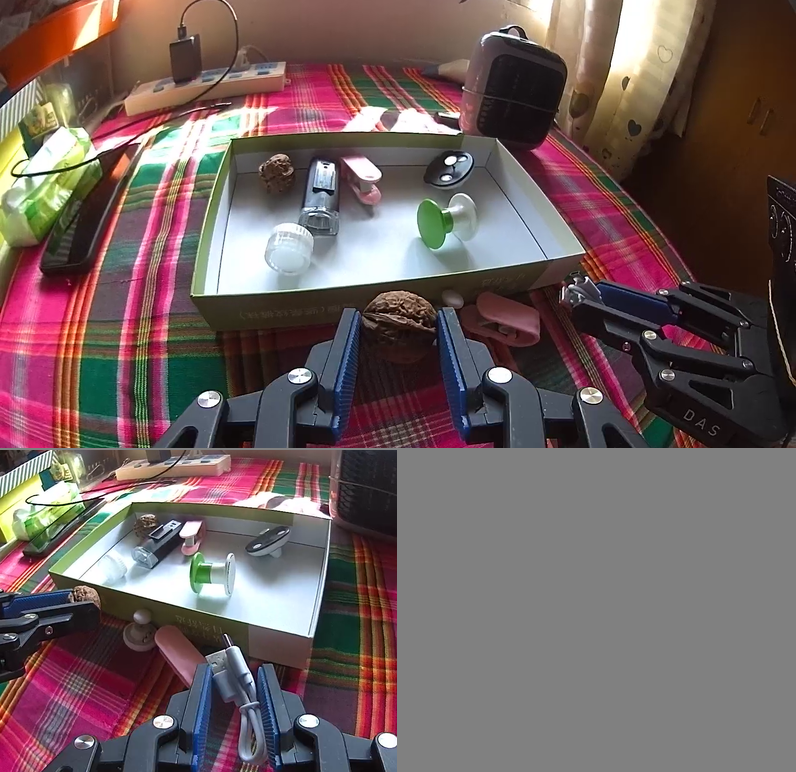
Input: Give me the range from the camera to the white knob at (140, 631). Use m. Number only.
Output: 0.184
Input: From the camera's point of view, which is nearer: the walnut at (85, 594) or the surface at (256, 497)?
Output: walnut at (85, 594)
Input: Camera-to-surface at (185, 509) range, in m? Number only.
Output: 0.281
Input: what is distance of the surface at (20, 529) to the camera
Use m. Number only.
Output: 0.378
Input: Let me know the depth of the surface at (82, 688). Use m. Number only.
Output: 0.177
